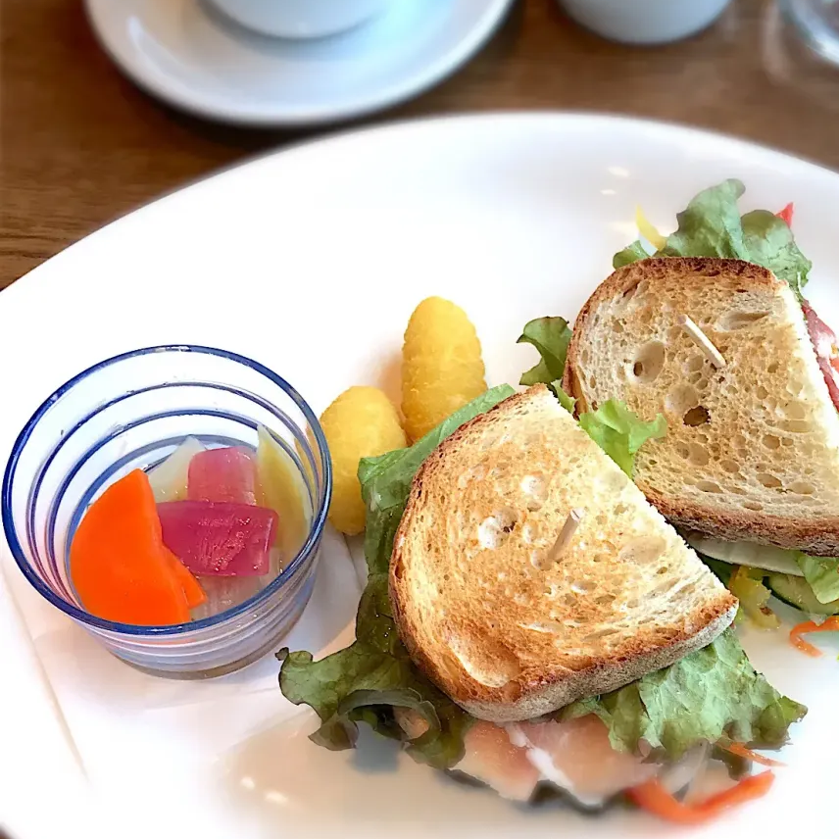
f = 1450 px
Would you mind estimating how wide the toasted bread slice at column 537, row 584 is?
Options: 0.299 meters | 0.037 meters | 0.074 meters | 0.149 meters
0.074 meters
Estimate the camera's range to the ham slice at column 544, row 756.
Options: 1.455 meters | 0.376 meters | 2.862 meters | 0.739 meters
0.376 meters
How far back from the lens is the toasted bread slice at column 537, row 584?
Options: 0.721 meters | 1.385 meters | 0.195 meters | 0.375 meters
0.375 meters
